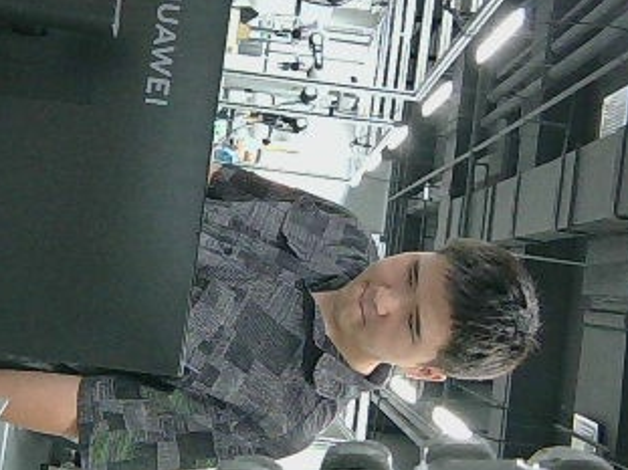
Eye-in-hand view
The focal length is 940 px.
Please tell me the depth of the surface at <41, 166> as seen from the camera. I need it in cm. approximately 77.5 centimeters
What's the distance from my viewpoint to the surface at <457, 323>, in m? approximately 1.135 meters
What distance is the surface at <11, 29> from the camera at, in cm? approximately 77.8 centimeters
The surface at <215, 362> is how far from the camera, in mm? approximately 1210 millimeters
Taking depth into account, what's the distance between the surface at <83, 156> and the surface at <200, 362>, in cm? approximately 48.8 centimeters
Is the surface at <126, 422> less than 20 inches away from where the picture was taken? no
